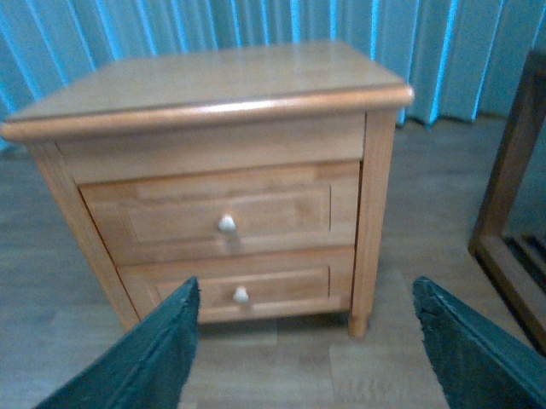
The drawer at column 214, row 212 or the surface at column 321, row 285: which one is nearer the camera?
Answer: The drawer at column 214, row 212
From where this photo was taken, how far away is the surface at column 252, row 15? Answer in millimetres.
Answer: About 1382 millimetres
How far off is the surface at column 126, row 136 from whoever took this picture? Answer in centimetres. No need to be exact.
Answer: About 40 centimetres
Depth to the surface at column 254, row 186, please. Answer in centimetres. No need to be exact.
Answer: About 45 centimetres
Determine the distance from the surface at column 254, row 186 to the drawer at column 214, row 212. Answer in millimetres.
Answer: About 70 millimetres
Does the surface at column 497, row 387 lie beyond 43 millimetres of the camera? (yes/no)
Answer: Yes
